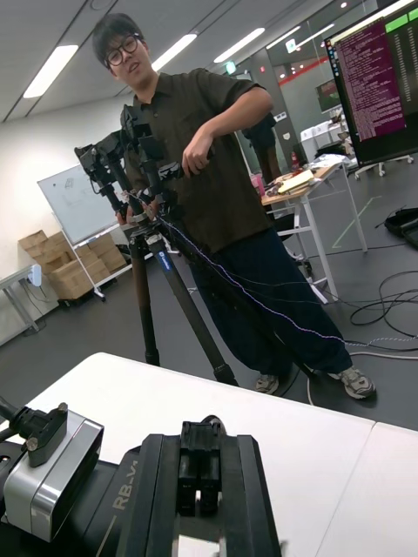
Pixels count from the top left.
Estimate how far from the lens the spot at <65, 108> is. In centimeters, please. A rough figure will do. 523 centimeters
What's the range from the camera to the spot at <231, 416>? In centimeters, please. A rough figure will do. 59 centimeters
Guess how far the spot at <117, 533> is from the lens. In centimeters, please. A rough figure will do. 18 centimeters
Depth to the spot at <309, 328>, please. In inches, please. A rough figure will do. 56 inches
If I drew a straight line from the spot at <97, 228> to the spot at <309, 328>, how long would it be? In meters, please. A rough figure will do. 3.46 meters
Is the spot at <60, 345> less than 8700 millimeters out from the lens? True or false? true
